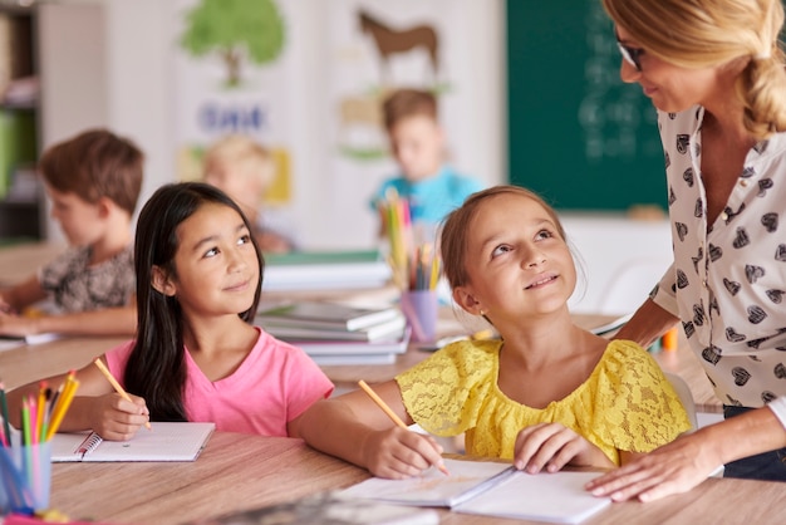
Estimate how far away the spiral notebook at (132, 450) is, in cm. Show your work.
Opposite edges: (51, 442), (207, 441)
Actual span across the line of sight ≈ 20.1 cm
Span in the image = √((207 - 51)² + (442 - 441)²) = 156 px
Focal length ≈ 2000 px
Distance from the camera = focal length · actual span / span in the image = 2000 · 20.1 / 156 = 257.7 cm
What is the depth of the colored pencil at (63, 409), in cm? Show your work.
Opposite edges: (75, 376), (46, 441)
Actual span across the line of sight ≈ 8.1 cm
Span in the image = √((75 - 46)² + (441 - 376)²) = 71 px
Distance from the camera = focal length · actual span / span in the image = 2000 · 8.1 / 71 = 228.2 cm
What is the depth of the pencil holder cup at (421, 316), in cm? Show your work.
Opposite edges: (422, 290), (422, 343)
Actual span across the line of sight ≈ 9.0 cm
Span in the image = 343 - 290 = 53 px
Distance from the camera = focal length · actual span / span in the image = 2000 · 9.0 / 53 = 339.6 cm
